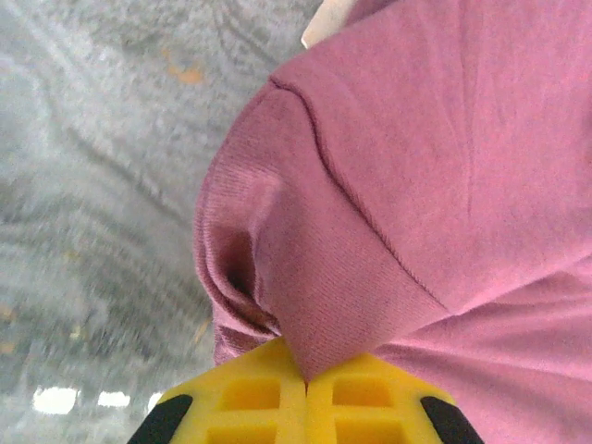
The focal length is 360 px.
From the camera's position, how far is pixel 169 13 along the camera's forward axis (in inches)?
3.58

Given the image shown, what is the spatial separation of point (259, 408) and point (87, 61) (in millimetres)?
89

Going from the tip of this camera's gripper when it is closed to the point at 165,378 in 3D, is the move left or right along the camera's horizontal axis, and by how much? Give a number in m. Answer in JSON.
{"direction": "left", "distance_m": 0.041}

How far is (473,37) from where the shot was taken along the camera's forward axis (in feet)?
0.37

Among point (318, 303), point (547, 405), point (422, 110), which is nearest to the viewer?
point (318, 303)

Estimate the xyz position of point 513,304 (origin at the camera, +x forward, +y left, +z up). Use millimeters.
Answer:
(127, -75, -29)

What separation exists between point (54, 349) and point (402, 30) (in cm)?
13.1

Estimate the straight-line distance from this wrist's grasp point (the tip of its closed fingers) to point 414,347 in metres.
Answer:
0.04

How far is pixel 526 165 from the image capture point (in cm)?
12.4

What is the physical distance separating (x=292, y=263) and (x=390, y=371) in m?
0.03

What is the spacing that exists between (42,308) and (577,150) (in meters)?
0.18

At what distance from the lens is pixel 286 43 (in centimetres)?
10.1

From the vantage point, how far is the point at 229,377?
0.231 ft

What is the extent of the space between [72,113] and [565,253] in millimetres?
157

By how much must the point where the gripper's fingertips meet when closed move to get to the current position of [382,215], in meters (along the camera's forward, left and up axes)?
(0.004, -0.020, 0.037)

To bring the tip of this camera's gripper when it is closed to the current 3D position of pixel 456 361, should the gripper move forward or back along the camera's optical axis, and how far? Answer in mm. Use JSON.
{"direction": "forward", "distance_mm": 29}

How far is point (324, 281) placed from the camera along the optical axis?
8.2cm

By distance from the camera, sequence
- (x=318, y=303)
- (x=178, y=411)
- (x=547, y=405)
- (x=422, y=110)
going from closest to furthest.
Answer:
(x=178, y=411)
(x=318, y=303)
(x=422, y=110)
(x=547, y=405)

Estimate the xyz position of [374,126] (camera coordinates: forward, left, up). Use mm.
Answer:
(101, -20, 27)

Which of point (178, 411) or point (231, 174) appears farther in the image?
point (231, 174)

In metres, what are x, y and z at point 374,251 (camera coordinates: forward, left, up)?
(0.090, -0.018, -0.007)

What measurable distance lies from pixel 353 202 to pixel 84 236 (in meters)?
0.07

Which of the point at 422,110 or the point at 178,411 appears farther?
the point at 422,110

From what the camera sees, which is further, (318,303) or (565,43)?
(565,43)

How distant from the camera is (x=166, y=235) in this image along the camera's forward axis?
0.325ft

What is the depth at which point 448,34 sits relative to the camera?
4.35 inches

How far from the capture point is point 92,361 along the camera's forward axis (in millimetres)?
98
